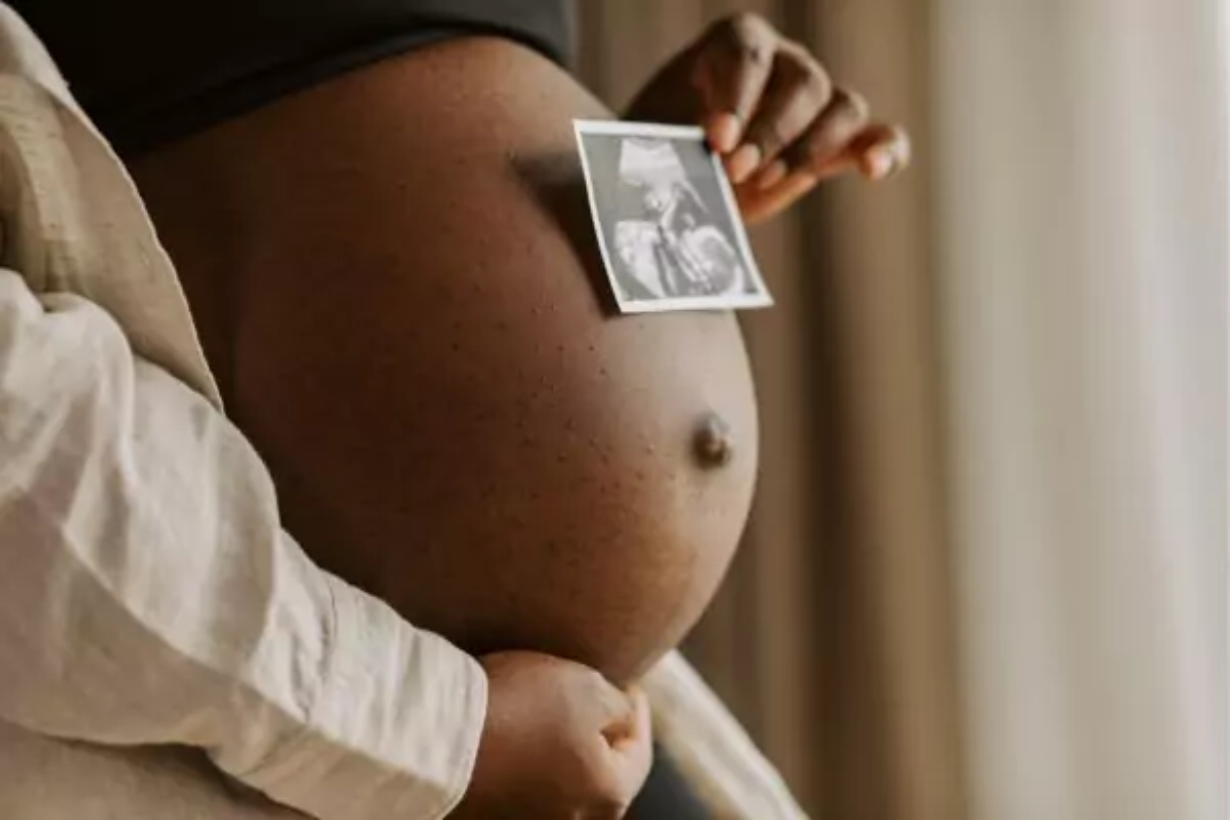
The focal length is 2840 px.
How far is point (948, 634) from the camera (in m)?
1.96
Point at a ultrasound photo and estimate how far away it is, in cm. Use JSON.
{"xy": [667, 220], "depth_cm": 140.2}
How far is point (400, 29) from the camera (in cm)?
137.1
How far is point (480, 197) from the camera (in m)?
1.35
